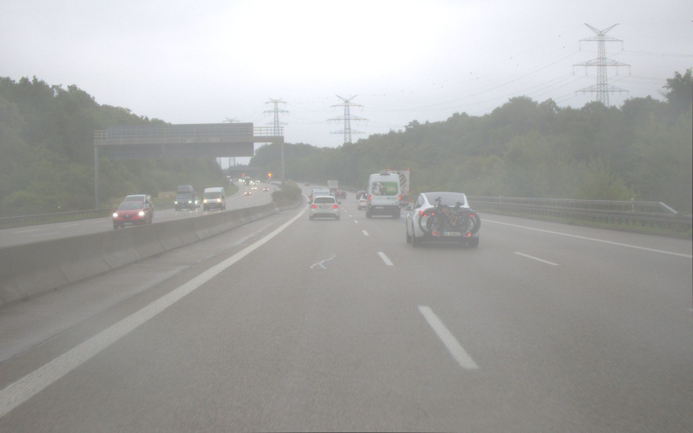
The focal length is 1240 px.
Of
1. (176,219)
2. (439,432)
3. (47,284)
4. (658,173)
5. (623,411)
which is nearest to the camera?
(439,432)

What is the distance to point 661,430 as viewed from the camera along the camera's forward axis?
8.11m

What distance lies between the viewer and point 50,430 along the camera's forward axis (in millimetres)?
7995

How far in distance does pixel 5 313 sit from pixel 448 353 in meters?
6.71

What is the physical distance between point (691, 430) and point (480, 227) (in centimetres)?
2578

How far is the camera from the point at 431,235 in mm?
34051

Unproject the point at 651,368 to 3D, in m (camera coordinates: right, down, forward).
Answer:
(2.72, 1.37, 10.95)

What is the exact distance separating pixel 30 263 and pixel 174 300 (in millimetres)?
2497

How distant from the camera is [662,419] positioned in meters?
8.44

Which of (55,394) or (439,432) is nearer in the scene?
(439,432)

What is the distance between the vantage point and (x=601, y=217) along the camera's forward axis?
2420 inches

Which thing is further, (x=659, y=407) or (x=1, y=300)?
(x=1, y=300)

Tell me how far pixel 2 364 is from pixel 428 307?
687 centimetres

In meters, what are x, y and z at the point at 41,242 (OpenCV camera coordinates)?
(-4.76, 0.47, 19.47)

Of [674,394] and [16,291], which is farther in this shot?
[16,291]

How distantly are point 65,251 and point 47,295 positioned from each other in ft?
7.59

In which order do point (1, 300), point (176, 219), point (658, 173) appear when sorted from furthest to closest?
point (658, 173), point (176, 219), point (1, 300)

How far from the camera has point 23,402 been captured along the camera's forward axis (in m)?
9.11

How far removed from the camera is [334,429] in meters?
7.88

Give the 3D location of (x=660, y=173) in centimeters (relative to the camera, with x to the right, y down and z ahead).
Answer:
(1618, -199, 6332)

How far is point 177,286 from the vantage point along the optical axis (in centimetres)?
2026

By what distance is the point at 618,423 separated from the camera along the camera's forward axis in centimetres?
824

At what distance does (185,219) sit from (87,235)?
43.8ft
